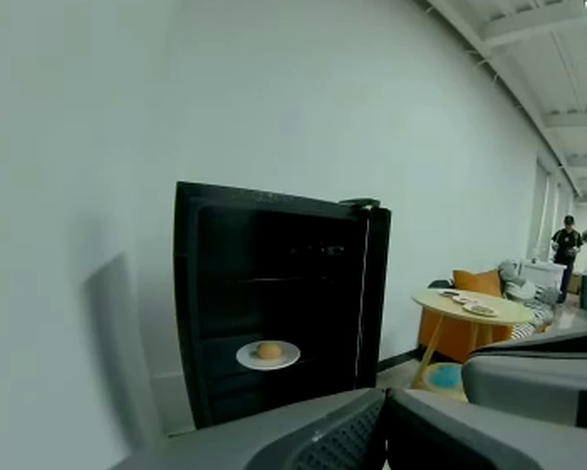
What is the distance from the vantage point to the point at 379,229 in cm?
53.2

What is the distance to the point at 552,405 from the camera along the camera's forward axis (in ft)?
0.122

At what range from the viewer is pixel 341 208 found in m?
0.552

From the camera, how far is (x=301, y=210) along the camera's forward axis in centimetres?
51.4

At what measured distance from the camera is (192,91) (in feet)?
3.317

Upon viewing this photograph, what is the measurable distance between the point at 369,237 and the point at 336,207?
0.098m

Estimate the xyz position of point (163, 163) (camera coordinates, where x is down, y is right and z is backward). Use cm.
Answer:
(-27.3, -50.6, -100.0)

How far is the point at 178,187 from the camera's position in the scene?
42.2 cm

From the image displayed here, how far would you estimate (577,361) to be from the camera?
0.129ft

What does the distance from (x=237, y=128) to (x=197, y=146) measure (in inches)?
7.20

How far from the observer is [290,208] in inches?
19.86

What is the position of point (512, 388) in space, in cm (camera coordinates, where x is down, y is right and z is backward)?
(5.0, 6.7, -5.1)

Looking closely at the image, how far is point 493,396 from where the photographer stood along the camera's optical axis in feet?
0.188

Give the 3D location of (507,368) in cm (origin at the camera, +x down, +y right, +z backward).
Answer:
(4.5, 6.8, -5.6)
